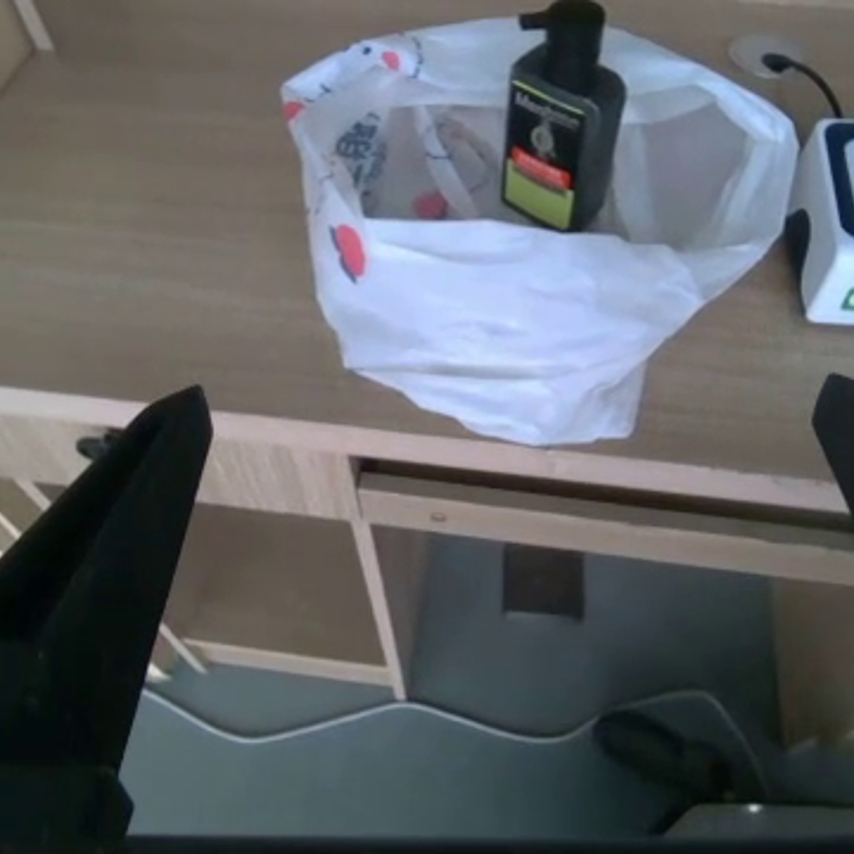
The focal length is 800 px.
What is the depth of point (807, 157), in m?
0.46
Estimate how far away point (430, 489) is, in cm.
50.3
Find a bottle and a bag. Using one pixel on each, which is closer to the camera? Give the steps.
Bottle: at (565, 86), depth ≈ 41.8 cm
Bag: at (501, 316), depth ≈ 36.2 cm
Comparison: 36.2 < 41.8
Answer: bag
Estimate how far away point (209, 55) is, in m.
0.61
